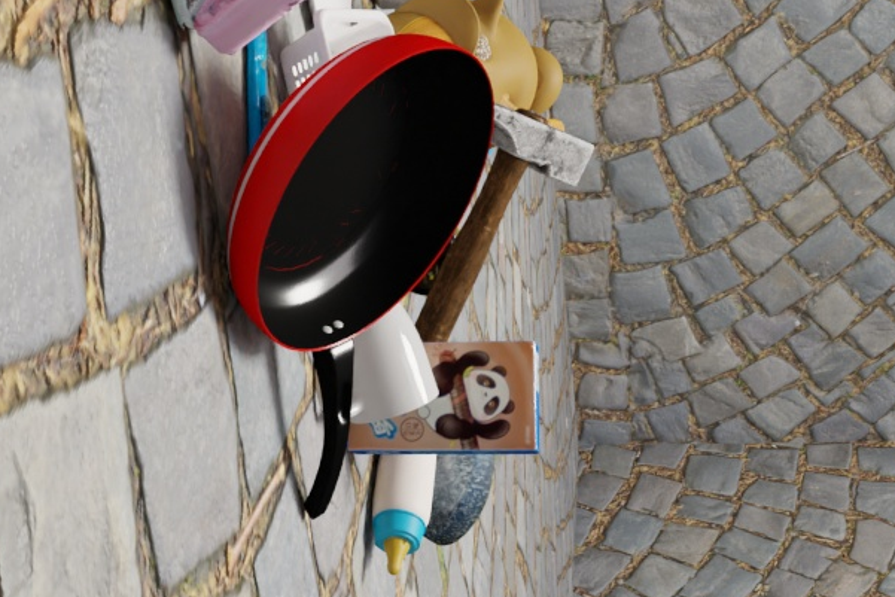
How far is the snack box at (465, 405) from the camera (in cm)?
109.0
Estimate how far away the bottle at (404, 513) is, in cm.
116.5
